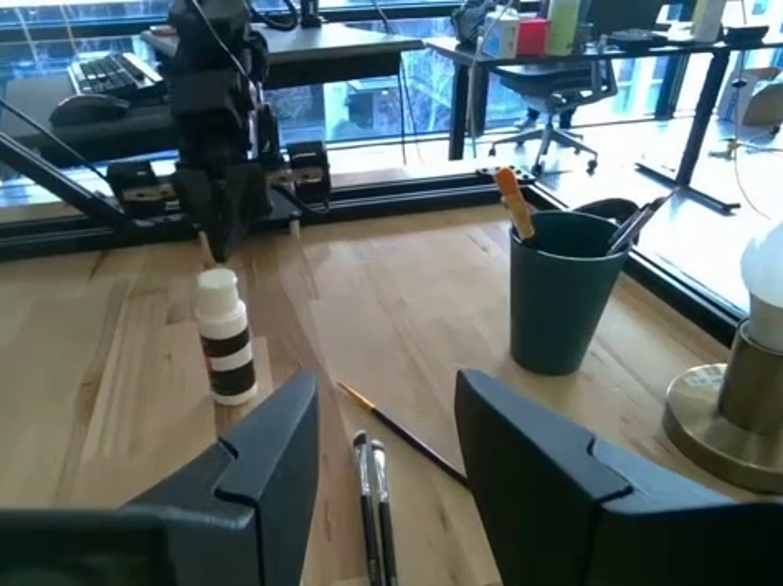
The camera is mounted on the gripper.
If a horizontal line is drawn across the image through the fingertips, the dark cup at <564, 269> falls above it.
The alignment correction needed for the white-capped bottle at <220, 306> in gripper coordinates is 3.7 inches left and 2.8 inches down.
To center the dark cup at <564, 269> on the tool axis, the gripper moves 5.2 inches right and 2.0 inches down.
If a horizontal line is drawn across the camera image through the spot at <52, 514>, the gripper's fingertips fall above it.
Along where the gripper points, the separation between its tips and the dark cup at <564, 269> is 9.4 inches.
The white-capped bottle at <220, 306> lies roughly 10.1 inches from the fingertips.
